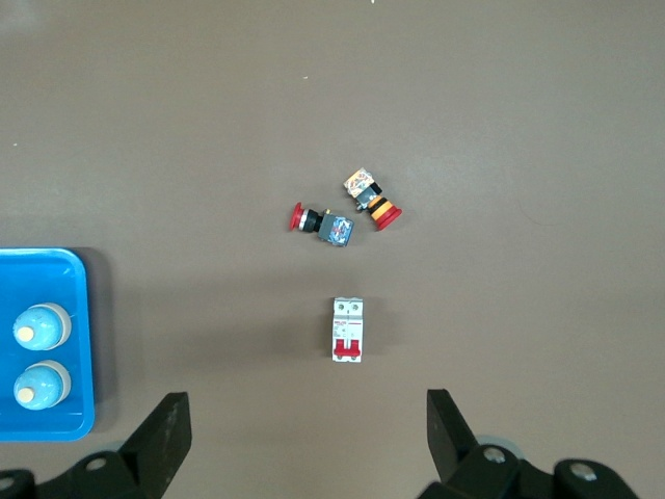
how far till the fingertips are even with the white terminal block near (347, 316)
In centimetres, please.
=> 32 cm
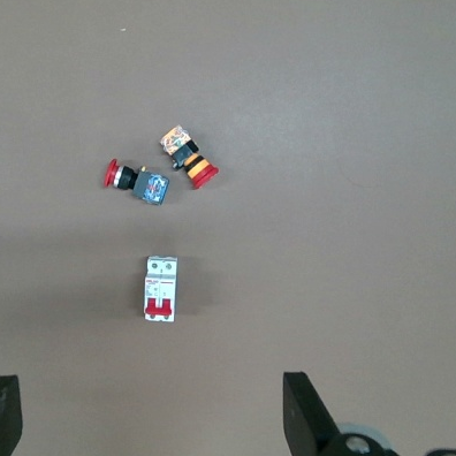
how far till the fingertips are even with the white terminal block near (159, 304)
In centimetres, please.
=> 36 cm
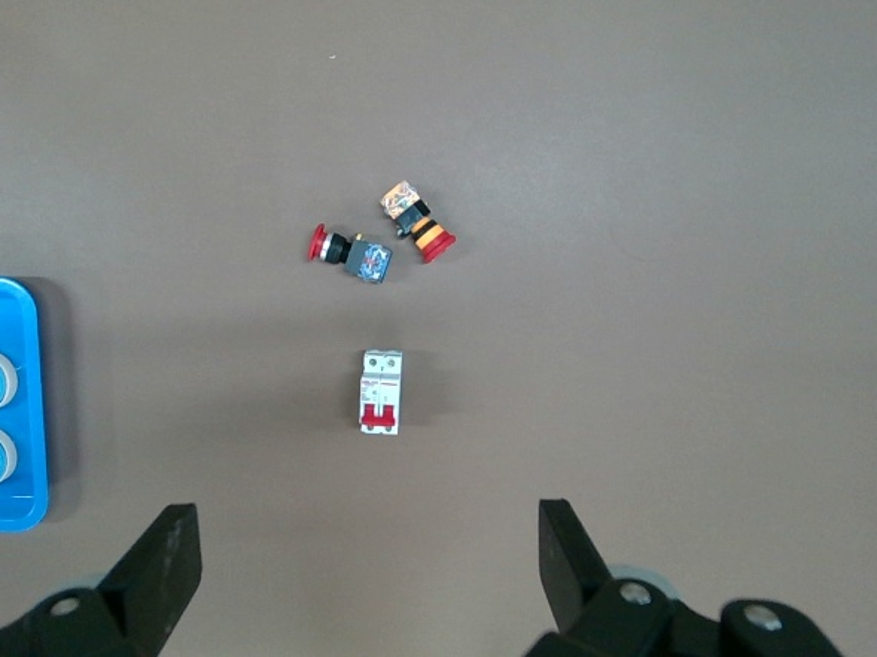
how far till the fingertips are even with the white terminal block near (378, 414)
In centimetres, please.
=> 36 cm
